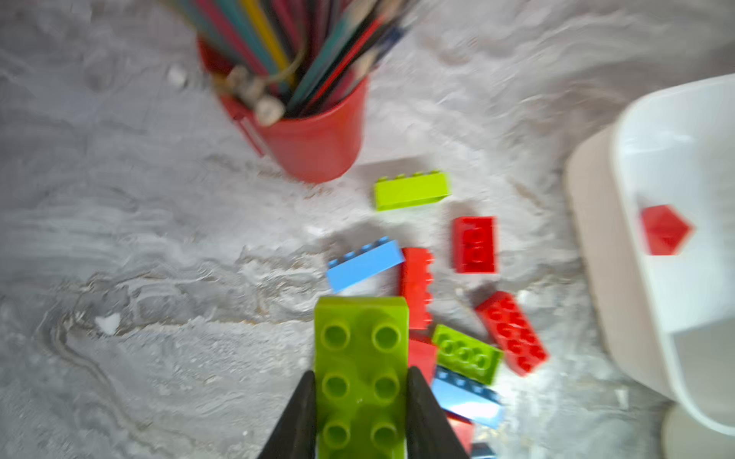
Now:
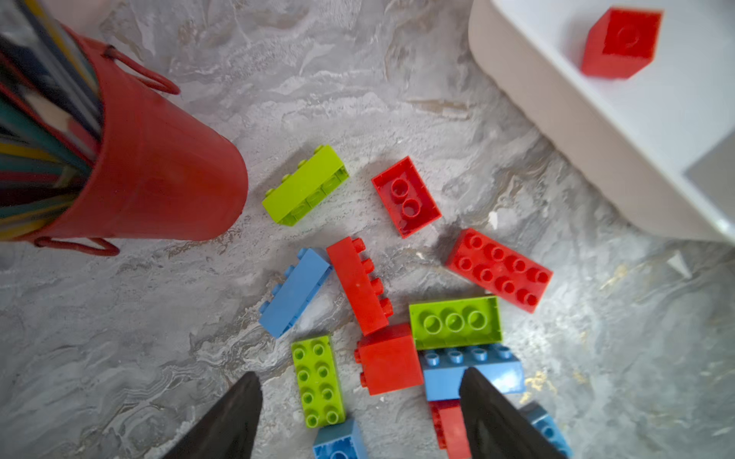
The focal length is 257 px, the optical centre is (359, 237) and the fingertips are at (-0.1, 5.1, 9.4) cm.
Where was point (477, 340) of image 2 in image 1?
[472, 376]
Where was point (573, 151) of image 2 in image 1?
[600, 280]
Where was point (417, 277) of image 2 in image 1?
[449, 306]
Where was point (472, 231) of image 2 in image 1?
[509, 297]
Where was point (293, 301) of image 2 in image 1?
[359, 272]
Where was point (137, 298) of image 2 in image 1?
[212, 190]
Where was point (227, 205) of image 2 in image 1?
[338, 165]
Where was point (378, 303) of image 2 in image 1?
[424, 310]
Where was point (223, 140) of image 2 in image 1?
[360, 113]
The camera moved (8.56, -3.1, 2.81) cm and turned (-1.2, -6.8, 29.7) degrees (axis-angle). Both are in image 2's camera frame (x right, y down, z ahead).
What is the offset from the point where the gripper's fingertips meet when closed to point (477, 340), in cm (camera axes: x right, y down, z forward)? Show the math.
Match in image 1: (472, 376)
Lens distortion: small
Corrected for the turn = (472, 376) rotated by (1.2, 6.8, -29.7) degrees = (566, 293)
Parallax in x = 566 - 477 = 89 px
Pixels from centre = 566 - 359 = 207 px
Depth = (focal length · move right - pixels from centre · move ahead) / parallax = (257 · 8.56 - 207 · 2.81) / 89 = (2199.92 - 581.67) / 89 = 1618.25 / 89 = 18.2 cm
Right of the camera ≈ 8.4 cm
Down from the camera ≈ 6.9 cm
From the fingertips = (right, down, depth) - fingertips = (8.4, 6.9, 18.2) - (-0.1, 5.1, 9.4) = (8.5, 1.8, 8.8) cm
Between the fingers? no
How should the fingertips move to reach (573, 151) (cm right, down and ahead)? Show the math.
Match in image 1: (600, 280)
Lens distortion: small
Corrected for the turn = (600, 280) rotated by (1.2, 6.8, -29.7) degrees = (651, 130)
Parallax in x = 651 - 573 = 78 px
Pixels from centre = 651 - 359 = 292 px
Depth = (focal length · move right - pixels from centre · move ahead) / parallax = (257 · 8.56 - 292 · 2.81) / 78 = (2199.92 - 820.52) / 78 = 1379.4 / 78 = 17.7 cm
Right of the camera ≈ 14.8 cm
Down from the camera ≈ -5.6 cm
From the fingertips = (right, down, depth) - fingertips = (14.8, -5.6, 17.7) - (-0.1, 5.1, 9.4) = (14.9, -10.7, 8.3) cm
Between the fingers? no
